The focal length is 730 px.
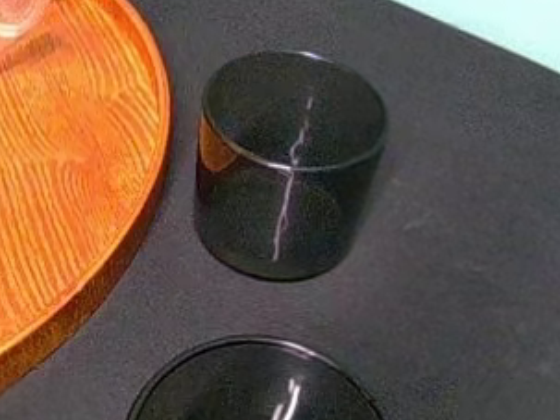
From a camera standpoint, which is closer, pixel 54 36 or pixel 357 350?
pixel 357 350

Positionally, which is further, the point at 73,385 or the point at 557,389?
the point at 557,389

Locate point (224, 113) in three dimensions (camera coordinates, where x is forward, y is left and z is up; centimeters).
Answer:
(27.4, 2.1, 3.6)

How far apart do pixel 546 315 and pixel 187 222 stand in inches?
5.51

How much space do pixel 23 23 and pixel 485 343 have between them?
0.228 m

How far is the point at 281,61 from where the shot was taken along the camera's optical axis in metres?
0.275

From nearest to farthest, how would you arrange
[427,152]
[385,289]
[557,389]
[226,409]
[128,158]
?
[226,409]
[557,389]
[385,289]
[128,158]
[427,152]

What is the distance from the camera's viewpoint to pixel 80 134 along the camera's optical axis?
30.6 cm

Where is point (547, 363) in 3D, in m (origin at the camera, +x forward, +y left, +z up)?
(0.261, -0.094, -0.054)

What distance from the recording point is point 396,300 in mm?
272

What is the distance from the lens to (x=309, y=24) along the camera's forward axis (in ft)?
1.301

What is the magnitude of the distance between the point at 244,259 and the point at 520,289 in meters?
0.107

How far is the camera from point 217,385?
193mm

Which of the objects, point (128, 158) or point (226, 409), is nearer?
point (226, 409)

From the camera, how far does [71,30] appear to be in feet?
1.172

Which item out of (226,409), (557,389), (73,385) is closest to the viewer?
(226,409)

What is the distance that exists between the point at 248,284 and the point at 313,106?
0.239 feet

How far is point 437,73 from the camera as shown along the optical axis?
0.380 m

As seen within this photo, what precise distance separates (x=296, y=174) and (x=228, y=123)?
5.8cm

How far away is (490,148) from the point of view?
1.119 ft

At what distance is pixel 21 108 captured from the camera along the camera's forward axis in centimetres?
31.3

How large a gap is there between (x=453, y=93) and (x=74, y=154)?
187 millimetres

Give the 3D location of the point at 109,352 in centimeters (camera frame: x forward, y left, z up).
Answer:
(24.0, 5.7, -4.8)
